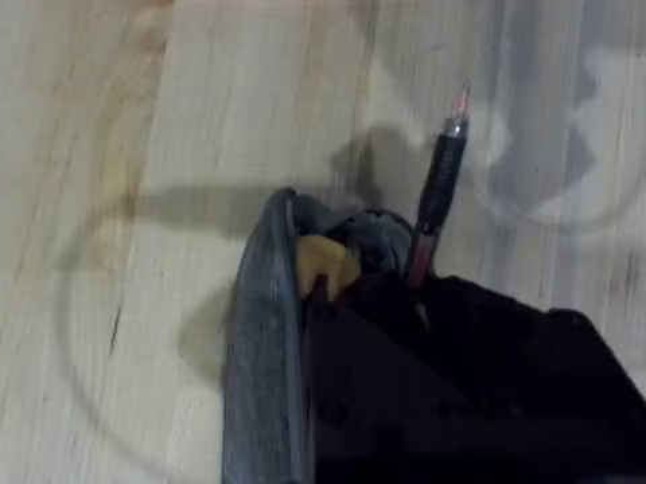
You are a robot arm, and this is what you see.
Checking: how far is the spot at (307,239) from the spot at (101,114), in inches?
Roughly 6.5 in.
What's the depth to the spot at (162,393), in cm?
I'd say 30.1 cm.
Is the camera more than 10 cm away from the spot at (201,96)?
yes
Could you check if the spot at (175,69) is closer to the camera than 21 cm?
no
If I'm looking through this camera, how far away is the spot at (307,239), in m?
I'd estimate 0.261 m.
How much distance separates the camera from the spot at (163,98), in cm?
The depth is 31.8 cm.
